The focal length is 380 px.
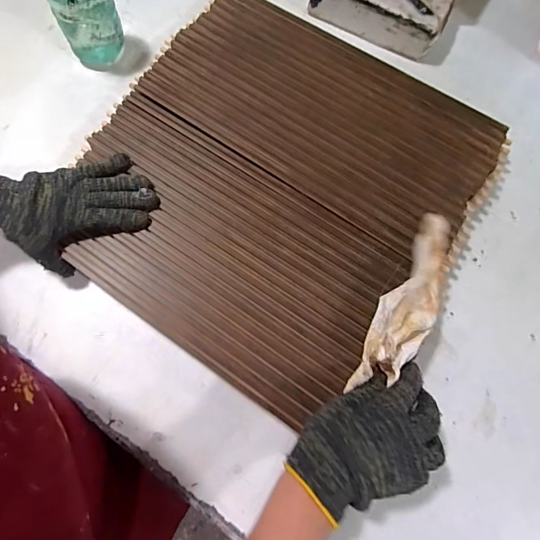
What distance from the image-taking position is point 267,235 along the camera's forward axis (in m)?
0.460

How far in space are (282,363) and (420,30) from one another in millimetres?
527

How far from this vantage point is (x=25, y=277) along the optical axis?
46.0 cm

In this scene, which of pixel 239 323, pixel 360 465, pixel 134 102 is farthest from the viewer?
pixel 134 102

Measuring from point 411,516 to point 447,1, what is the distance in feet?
2.279

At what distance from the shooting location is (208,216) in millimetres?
457

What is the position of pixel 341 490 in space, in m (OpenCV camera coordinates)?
(0.058, 0.186, 0.355)

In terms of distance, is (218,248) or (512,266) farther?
(512,266)

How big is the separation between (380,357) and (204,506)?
245 millimetres

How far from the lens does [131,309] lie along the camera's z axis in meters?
0.471

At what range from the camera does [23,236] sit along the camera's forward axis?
0.391 meters

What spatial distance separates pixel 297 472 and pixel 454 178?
39.0cm

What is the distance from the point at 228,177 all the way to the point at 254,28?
0.830 ft

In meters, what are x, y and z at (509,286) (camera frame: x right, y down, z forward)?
(0.306, 0.017, 0.534)

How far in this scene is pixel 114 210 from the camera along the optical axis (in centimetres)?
42.6

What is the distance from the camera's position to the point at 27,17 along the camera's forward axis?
575mm

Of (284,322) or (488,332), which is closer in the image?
(284,322)

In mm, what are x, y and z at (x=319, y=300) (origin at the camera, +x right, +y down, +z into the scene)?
(53, 32, 445)

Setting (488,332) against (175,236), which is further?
(488,332)

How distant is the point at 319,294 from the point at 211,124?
0.265 meters

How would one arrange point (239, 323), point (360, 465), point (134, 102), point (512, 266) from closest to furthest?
1. point (360, 465)
2. point (239, 323)
3. point (134, 102)
4. point (512, 266)

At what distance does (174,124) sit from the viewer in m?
0.485

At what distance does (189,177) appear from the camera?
468 millimetres
